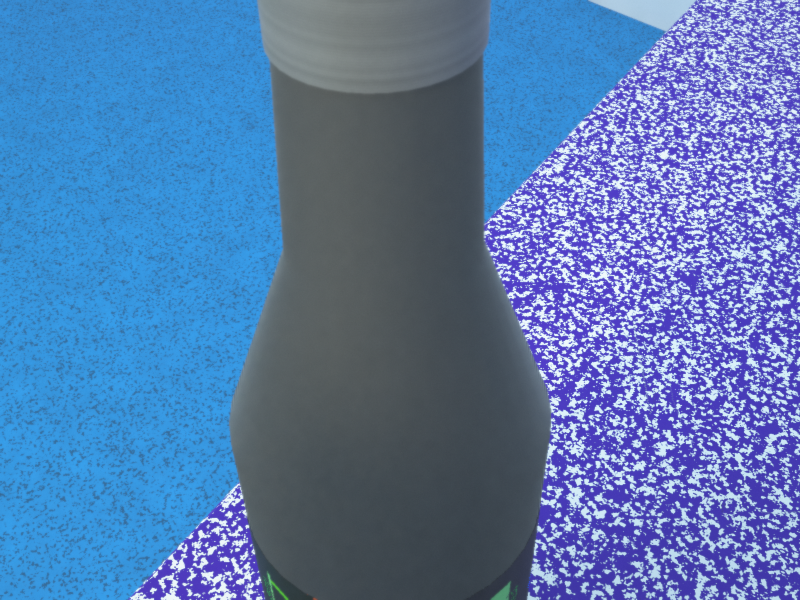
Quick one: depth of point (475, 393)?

0.5 ft

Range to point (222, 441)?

5.1 ft

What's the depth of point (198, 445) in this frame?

5.0 ft

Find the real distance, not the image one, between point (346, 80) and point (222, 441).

4.8 ft

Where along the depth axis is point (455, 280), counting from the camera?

0.5 ft

